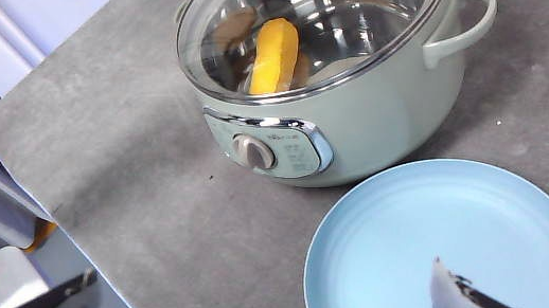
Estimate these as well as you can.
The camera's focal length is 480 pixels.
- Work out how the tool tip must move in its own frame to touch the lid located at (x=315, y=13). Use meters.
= 0.048 to the right; 0.065 up; 0.418 forward
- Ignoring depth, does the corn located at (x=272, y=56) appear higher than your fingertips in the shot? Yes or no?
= Yes.
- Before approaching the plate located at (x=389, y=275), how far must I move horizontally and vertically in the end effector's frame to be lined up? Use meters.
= 0.096 to the right; 0.130 down
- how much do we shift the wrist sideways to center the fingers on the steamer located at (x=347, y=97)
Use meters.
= 0.057 to the right
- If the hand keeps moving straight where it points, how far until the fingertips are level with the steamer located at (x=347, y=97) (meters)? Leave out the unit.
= 0.235
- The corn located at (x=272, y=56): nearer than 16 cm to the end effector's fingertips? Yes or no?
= No.
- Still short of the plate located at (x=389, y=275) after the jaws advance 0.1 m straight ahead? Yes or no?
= Yes.
